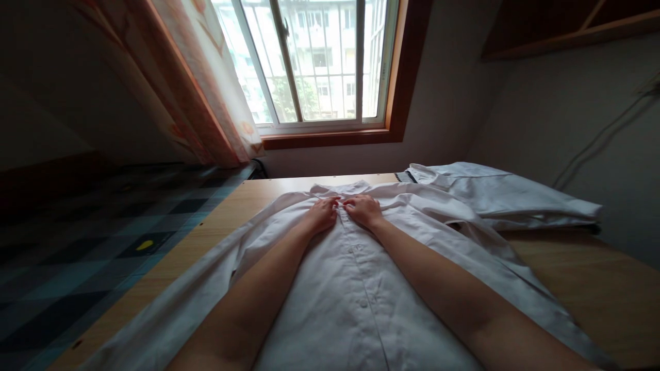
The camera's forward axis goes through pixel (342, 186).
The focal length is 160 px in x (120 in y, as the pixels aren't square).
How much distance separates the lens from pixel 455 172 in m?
0.572

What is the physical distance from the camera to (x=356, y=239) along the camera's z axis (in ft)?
1.174

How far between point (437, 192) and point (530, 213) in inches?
7.44

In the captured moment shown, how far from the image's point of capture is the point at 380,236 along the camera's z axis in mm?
333

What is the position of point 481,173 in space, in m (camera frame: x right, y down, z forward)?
(0.480, -0.059, 0.568)

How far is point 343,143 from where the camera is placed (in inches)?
45.71

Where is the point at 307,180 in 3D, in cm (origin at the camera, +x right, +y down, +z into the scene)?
(-13.8, -3.1, 65.6)

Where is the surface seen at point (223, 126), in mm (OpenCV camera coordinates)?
(-590, -394, 820)

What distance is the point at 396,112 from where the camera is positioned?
0.997 meters

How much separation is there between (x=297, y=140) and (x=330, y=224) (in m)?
0.927

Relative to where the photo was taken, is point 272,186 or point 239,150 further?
point 239,150

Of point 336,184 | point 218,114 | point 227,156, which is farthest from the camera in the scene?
point 227,156

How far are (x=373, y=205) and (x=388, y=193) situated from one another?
0.133m

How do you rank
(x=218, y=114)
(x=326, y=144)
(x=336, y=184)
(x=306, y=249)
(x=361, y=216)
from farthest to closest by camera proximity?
1. (x=326, y=144)
2. (x=218, y=114)
3. (x=336, y=184)
4. (x=361, y=216)
5. (x=306, y=249)

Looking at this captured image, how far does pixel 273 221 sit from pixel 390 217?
294 millimetres

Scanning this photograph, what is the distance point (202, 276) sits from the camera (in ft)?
0.902

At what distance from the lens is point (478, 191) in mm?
466

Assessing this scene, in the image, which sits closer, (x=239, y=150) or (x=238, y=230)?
(x=238, y=230)

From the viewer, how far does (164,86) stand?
26.46 inches

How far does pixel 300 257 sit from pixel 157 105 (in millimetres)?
1122

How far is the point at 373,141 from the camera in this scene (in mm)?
1154

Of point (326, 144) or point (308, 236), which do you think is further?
point (326, 144)

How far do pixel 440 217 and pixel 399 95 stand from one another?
0.953 metres
